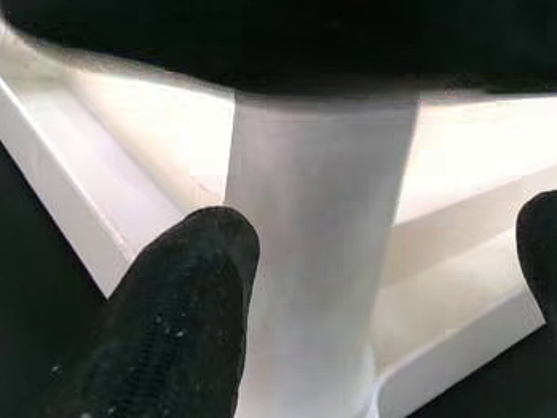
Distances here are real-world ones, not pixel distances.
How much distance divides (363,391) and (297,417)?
19 millimetres

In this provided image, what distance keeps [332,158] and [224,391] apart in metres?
0.049

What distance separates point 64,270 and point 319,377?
14.5 cm

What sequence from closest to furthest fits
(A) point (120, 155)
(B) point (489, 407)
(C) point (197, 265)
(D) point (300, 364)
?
(C) point (197, 265), (D) point (300, 364), (B) point (489, 407), (A) point (120, 155)

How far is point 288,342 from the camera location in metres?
0.137

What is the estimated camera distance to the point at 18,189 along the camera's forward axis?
0.962 feet

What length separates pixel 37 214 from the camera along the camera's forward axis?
11.05 inches

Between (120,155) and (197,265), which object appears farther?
(120,155)

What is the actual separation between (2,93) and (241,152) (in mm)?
215

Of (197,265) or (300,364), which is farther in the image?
(300,364)

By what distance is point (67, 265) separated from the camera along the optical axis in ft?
0.850

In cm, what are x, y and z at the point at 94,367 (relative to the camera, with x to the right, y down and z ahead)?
(-1.7, 1.5, 6.5)

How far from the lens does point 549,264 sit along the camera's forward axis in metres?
0.087

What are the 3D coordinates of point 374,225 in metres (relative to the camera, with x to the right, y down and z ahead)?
(0.019, 0.004, 0.128)

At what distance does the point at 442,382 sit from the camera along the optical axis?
0.229m

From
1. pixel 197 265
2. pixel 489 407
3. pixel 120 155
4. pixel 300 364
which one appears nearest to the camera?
pixel 197 265

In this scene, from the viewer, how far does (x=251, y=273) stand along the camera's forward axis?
102 mm

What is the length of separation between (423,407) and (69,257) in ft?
0.476

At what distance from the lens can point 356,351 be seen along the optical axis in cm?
14.8

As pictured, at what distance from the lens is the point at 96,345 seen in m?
0.068

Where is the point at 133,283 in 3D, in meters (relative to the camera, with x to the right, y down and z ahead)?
(-0.016, 0.008, 0.077)

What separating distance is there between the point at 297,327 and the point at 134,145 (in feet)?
0.642

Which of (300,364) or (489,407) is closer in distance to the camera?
(300,364)
